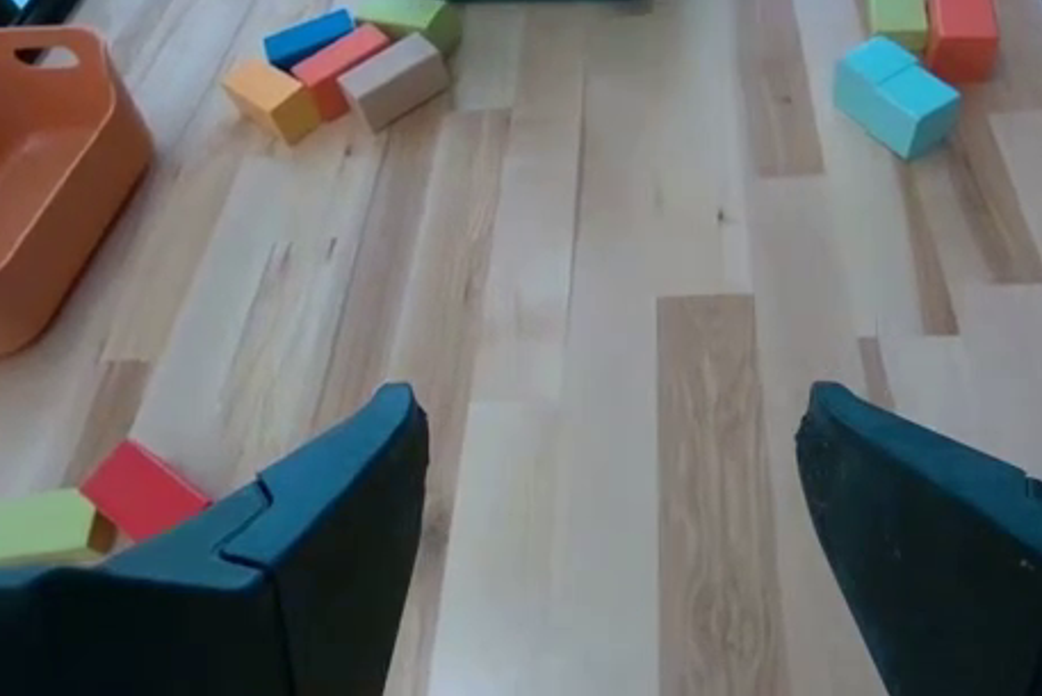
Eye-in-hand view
Which way, right or left in the camera's view, would the orange cube at x=958, y=55 move if kicked on the side turned away from the blue block at x=295, y=44?
left

If the orange cube at x=958, y=55 is towed to the right on screen, is it being pulled toward the blue block at x=295, y=44?
no

